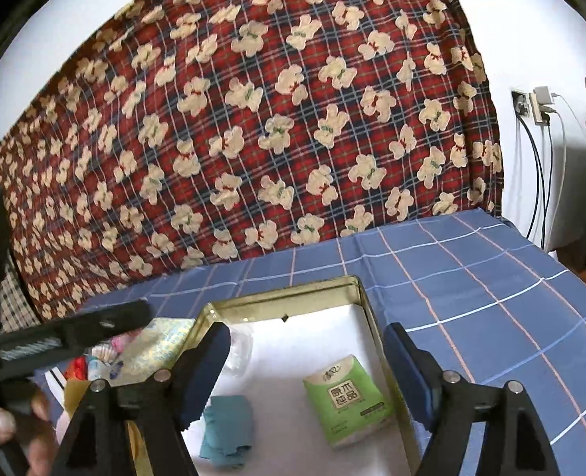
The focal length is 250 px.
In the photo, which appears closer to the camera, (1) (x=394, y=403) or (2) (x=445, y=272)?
(1) (x=394, y=403)

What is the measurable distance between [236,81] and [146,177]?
0.264 m

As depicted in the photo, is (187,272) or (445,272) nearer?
(445,272)

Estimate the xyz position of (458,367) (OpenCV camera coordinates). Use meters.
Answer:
(0.152, 0.116, 0.165)

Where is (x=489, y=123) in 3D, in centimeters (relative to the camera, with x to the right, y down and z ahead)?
(41.2, -26.1, 35.5)

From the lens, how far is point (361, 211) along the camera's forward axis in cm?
49.2

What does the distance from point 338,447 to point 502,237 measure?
0.422 metres

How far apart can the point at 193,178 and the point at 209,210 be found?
0.251 feet

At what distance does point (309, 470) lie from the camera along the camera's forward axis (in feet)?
0.386

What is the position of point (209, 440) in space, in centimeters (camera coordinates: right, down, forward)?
(-7.4, 16.6, 14.5)

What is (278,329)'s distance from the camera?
0.278 m

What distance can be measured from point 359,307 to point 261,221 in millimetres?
298

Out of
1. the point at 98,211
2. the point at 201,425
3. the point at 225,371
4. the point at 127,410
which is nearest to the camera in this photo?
the point at 127,410

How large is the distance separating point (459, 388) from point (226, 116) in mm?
488

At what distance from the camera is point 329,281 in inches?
10.76

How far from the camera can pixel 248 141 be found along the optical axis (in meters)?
0.434

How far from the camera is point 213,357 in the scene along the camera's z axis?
0.282 feet

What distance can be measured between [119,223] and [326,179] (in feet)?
1.597

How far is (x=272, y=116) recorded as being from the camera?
0.416 m

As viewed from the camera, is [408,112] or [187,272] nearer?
[408,112]

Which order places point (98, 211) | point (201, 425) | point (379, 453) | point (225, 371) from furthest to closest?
point (98, 211) → point (225, 371) → point (201, 425) → point (379, 453)

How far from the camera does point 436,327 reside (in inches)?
8.61

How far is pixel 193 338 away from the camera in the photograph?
0.801 ft
